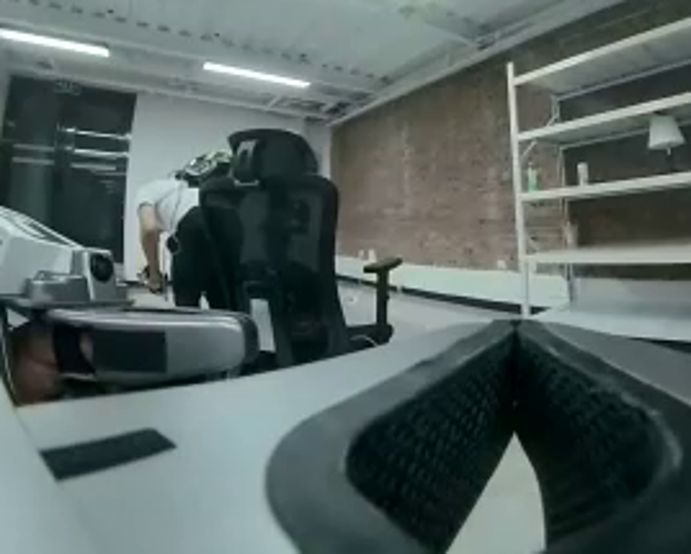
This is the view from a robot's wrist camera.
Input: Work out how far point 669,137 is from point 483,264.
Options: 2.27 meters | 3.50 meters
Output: 2.27 meters
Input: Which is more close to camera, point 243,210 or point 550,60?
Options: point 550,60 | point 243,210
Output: point 243,210
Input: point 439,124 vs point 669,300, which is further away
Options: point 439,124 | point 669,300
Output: point 439,124
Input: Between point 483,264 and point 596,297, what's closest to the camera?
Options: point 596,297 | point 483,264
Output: point 596,297
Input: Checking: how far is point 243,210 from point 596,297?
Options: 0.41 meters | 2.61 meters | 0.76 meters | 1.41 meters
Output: 2.61 meters
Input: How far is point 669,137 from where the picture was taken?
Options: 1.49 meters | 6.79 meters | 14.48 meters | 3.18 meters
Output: 1.49 meters
